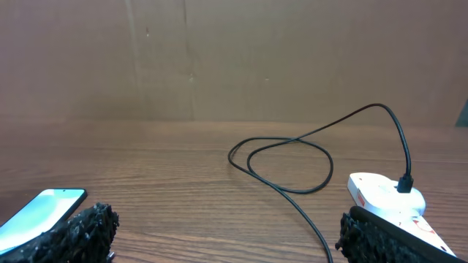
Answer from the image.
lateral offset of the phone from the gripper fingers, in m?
0.267 meters left
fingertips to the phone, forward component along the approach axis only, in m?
about 0.193 meters
